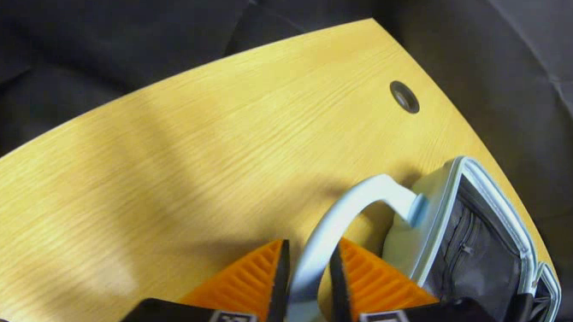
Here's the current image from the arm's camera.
between point column 292, row 96 and point column 429, row 219 which is further from camera
point column 292, row 96
Say the depth of point column 207, row 44. No need to be exact.
462 mm
does point column 393, row 107 exceed 100 mm in distance from the camera
yep
